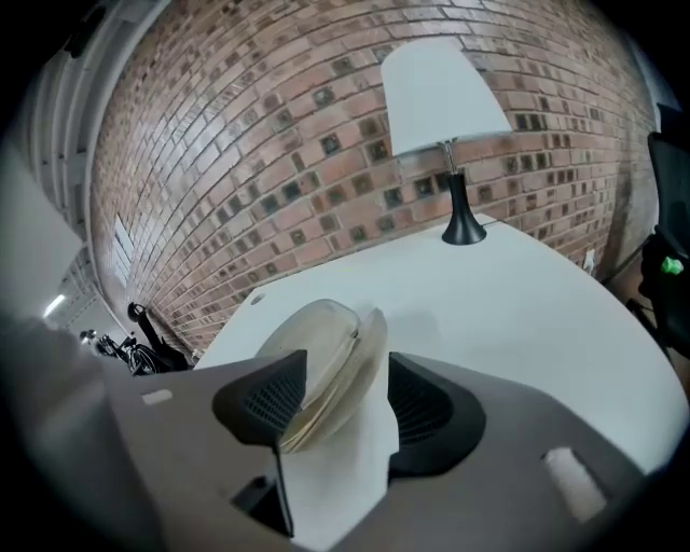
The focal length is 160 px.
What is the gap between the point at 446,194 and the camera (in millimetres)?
356

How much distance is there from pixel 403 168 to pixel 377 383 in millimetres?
430

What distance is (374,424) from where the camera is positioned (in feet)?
0.41

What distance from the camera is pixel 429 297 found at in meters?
0.23

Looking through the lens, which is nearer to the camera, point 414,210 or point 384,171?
point 384,171

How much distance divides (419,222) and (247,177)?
1.641 ft

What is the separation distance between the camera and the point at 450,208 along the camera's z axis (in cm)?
37.3

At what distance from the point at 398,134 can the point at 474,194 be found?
287 mm

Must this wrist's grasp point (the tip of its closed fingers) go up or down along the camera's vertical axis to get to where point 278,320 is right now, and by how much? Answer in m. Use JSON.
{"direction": "down", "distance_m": 0.051}

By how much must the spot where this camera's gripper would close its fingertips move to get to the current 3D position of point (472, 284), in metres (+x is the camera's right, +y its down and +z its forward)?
(0.195, -0.039, 0.102)

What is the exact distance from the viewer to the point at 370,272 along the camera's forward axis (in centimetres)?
35.7

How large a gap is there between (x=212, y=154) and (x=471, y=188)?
0.75m

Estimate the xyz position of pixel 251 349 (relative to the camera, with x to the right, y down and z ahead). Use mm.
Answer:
(-198, 156, 292)

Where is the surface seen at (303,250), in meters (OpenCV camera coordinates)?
(-0.135, -0.074, 0.490)

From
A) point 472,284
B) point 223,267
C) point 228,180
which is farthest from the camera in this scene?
point 223,267

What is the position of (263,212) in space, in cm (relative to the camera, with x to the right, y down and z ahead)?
(-24.9, -18.3, 43.7)

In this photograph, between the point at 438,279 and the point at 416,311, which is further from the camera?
the point at 438,279

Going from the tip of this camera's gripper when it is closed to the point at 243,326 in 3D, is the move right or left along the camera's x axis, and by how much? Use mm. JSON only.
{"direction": "left", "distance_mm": 272}

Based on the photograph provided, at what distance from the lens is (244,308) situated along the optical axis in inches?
18.60

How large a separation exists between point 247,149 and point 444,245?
1.836 feet

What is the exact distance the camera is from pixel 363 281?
336mm

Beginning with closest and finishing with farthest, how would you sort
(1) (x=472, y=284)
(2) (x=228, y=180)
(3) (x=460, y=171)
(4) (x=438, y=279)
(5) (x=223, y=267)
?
(1) (x=472, y=284), (4) (x=438, y=279), (3) (x=460, y=171), (2) (x=228, y=180), (5) (x=223, y=267)

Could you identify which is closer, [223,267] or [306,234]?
[306,234]

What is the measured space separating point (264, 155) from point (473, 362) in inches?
22.85

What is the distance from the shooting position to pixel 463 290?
0.21 meters

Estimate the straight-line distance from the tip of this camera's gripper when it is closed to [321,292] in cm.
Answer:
26.7

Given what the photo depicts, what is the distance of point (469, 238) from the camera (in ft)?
0.92
